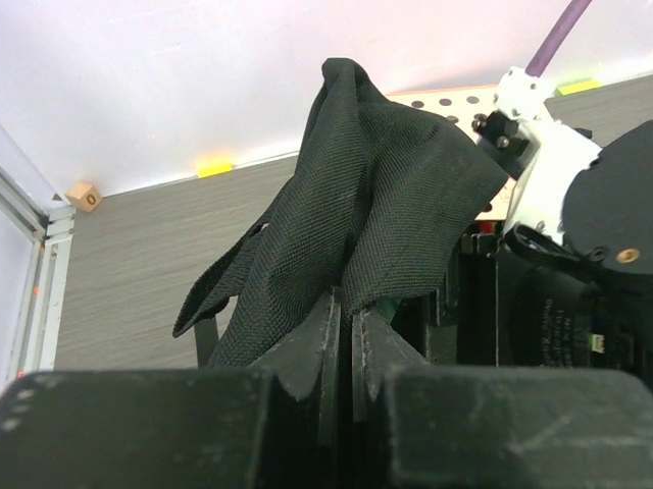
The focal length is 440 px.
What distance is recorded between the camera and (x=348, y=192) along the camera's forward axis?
0.146m

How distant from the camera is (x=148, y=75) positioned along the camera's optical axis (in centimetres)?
57.0

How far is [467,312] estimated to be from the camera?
190 millimetres

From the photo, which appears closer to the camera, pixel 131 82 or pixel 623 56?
pixel 131 82

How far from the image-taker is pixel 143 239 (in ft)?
2.032

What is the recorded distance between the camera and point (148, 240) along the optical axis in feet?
2.029

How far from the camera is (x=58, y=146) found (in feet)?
2.005

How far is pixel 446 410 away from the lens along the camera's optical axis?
0.104ft

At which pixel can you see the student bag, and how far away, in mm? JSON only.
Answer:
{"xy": [368, 194], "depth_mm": 151}

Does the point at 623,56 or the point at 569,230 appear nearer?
the point at 569,230

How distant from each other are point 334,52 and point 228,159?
227 mm

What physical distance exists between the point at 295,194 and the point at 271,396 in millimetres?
104

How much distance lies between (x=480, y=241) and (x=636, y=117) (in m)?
0.672

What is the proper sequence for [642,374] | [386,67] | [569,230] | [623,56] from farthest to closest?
[623,56] > [386,67] > [642,374] > [569,230]

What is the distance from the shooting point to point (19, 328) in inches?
23.07

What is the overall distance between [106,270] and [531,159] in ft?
1.810

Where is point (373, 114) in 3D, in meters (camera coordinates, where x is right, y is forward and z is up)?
(0.018, 0.168, 0.050)

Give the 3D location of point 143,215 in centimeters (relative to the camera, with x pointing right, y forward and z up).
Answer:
(-26.3, 64.8, 4.2)
